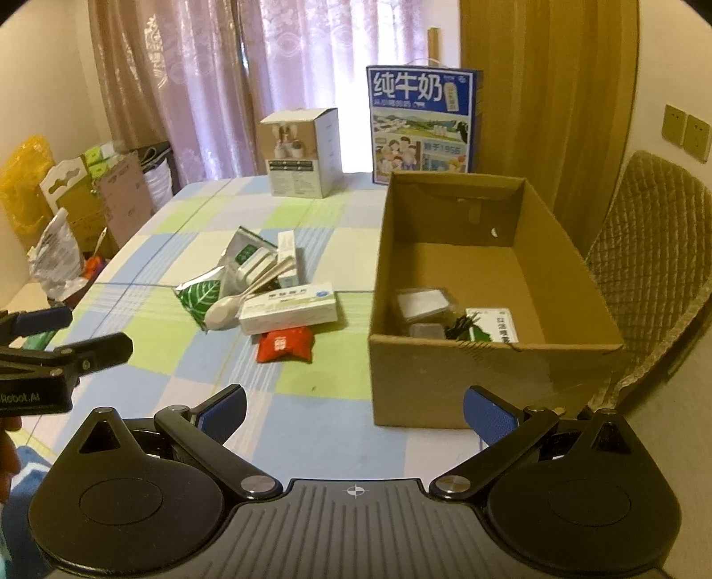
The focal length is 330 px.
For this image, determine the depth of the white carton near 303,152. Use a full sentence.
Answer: The white carton near 303,152 appears at a camera distance of 62.1 cm.
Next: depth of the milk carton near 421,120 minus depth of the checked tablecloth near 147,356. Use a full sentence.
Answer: In this image, the milk carton near 421,120 is behind the checked tablecloth near 147,356 by roughly 17.4 cm.
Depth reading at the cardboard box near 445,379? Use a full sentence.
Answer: From where the picture was taken, the cardboard box near 445,379 is about 24.9 cm away.
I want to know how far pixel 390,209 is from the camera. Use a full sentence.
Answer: The distance from the camera to pixel 390,209 is 41.6 cm.
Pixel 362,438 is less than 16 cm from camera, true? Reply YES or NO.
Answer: NO
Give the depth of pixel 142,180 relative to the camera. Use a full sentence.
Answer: Looking through the camera, pixel 142,180 is about 126.8 cm away.
